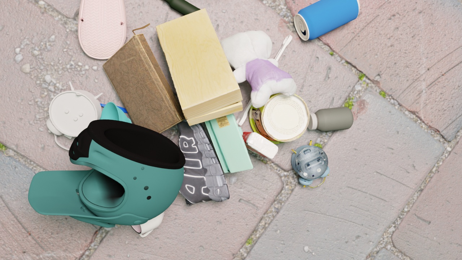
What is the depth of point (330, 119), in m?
0.830
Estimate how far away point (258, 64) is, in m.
0.729
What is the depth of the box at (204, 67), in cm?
73.4
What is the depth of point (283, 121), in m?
0.773
